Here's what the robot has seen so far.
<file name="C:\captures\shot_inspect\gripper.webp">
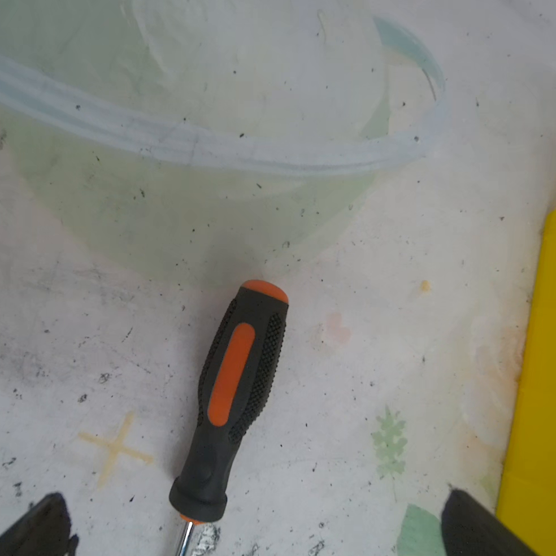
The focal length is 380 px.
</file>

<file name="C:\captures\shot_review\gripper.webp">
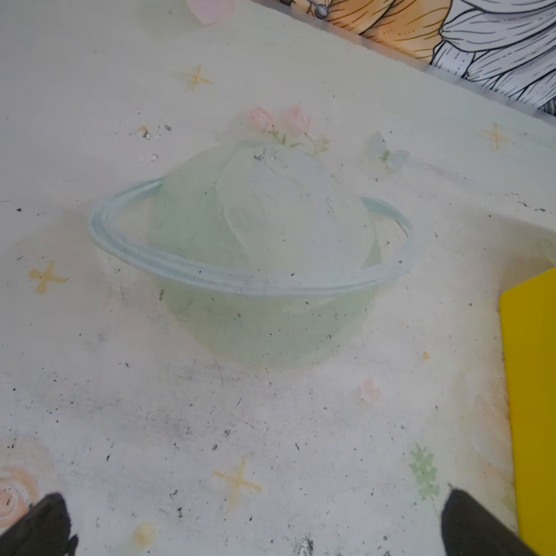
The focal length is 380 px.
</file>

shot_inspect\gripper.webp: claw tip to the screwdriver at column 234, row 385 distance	2.5 inches
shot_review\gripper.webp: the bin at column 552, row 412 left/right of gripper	right
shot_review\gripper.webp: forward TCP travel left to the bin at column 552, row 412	5.7 inches
